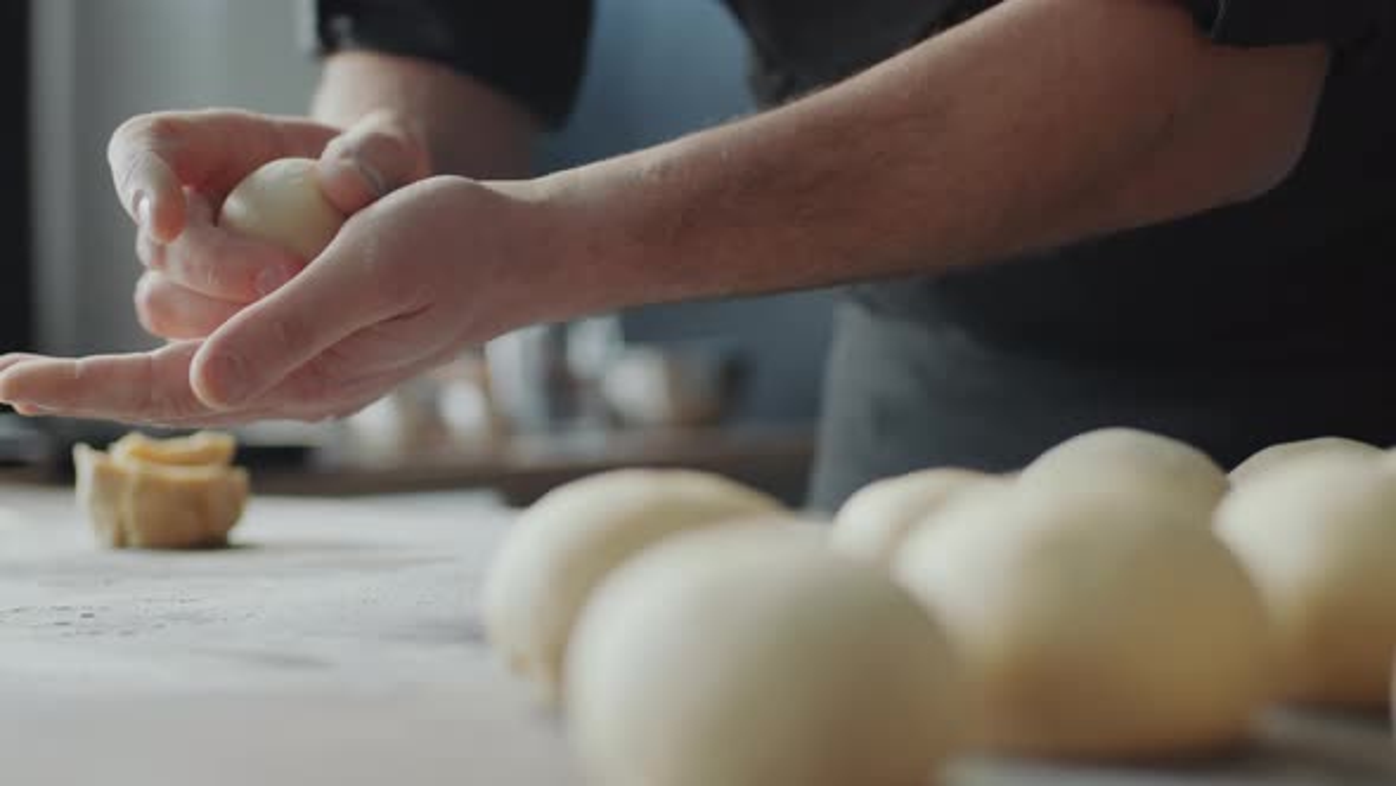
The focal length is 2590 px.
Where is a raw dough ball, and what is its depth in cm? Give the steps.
Location: (1096, 626)
Endpoints: (907, 545), (1267, 697)
Apparent size = √((1267 − 907)² + (697 − 545)²) = 391 px
Real size ≈ 8.2 cm
Distance = focal length × real size / apparent size = 2590 × 8.2 / 391 = 54.3 cm
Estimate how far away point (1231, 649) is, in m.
0.543
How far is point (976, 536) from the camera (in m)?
0.552
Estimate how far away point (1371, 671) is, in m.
0.579
